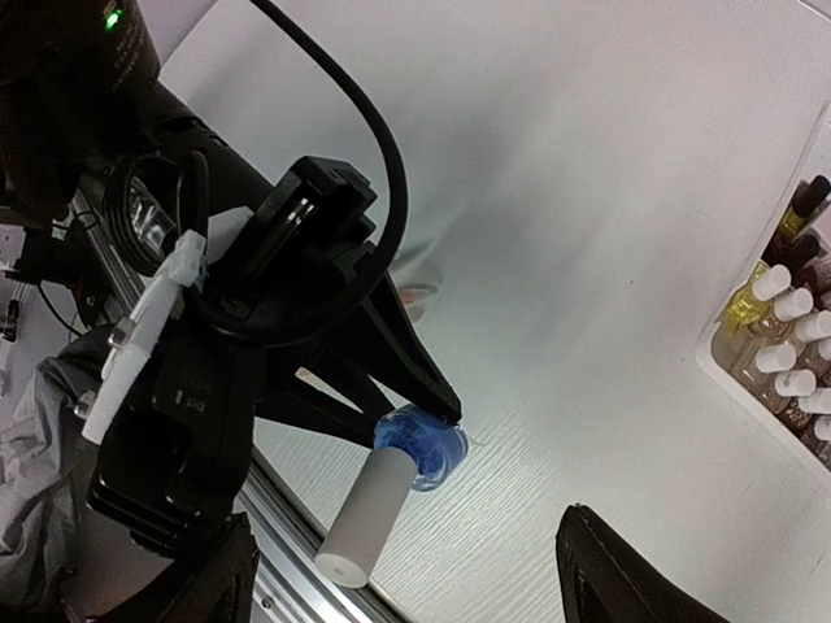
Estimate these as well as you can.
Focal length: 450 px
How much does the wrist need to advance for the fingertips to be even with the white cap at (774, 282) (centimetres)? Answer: 12.6 centimetres.
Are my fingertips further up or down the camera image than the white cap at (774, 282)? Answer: Down.
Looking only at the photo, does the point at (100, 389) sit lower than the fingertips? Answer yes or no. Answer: No.
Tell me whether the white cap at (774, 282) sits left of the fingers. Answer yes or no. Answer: No.
